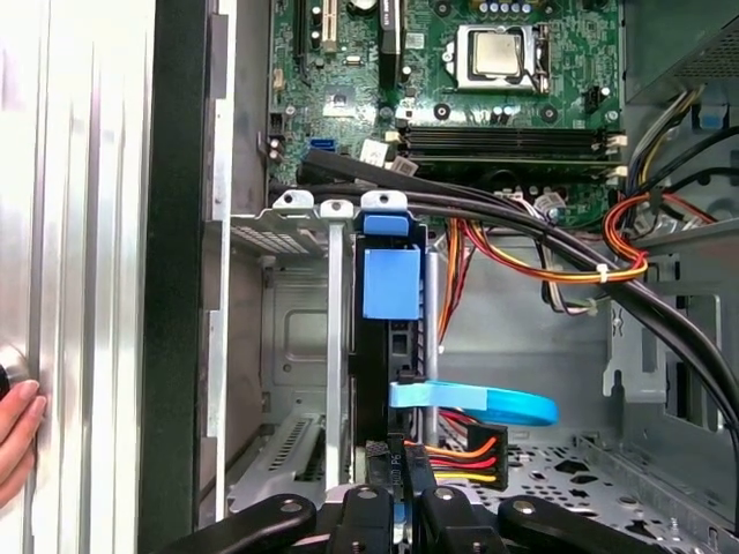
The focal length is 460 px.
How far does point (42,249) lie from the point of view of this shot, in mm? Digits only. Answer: 332
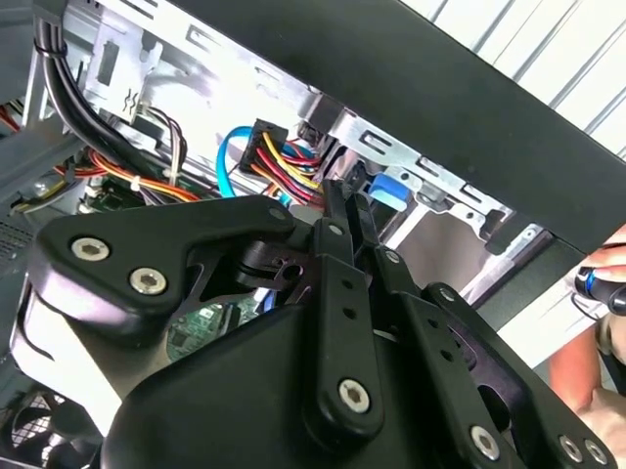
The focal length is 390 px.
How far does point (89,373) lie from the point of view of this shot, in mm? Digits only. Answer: 66
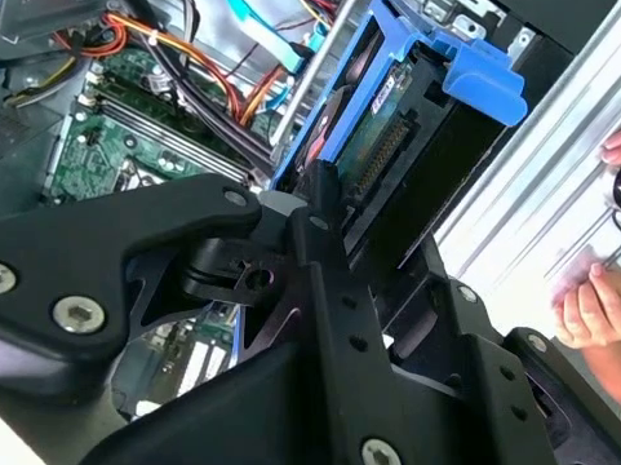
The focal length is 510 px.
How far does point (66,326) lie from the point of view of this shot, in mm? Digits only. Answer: 66
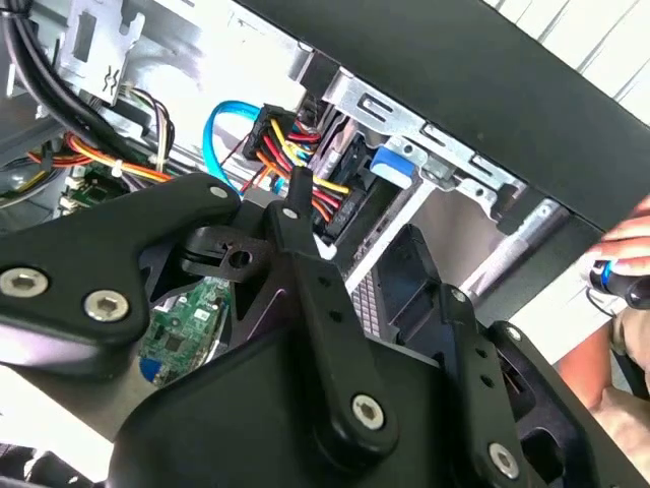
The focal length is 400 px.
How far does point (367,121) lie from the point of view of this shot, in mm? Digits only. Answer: 138
